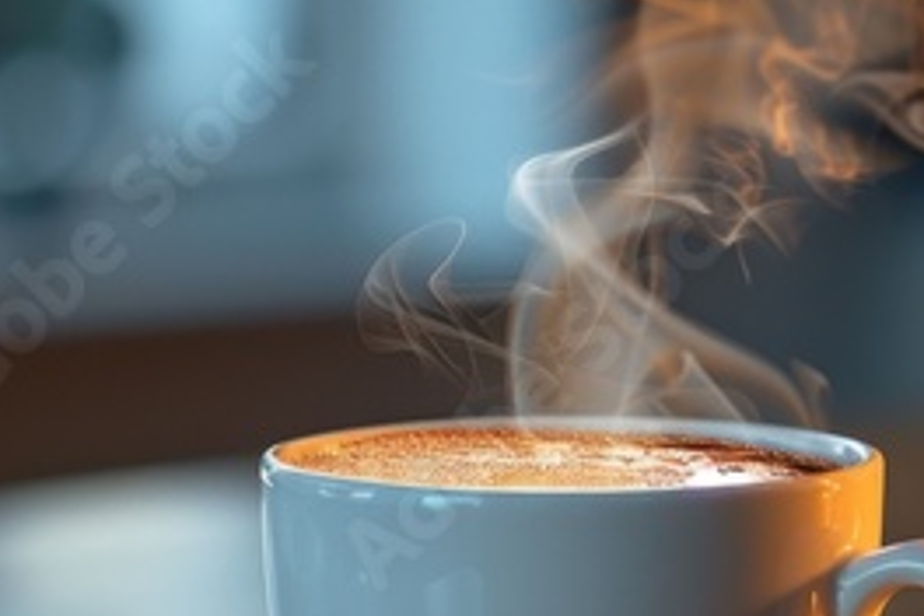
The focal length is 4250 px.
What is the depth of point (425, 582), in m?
0.60
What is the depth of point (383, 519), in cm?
60.2
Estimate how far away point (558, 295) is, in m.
0.68
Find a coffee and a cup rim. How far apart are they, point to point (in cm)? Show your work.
Coffee: at (547, 460), depth ≈ 63.8 cm
Cup rim: at (617, 425), depth ≈ 66.4 cm
Offset across the image ≈ 1.2 cm
Depth offset = 66.4 - 63.8 = 2.6 cm
Straight-line distance = sqrt(offset across the image^2 + depth offset^2) = sqrt(1.2^2 + 2.6^2) = 2.9 cm
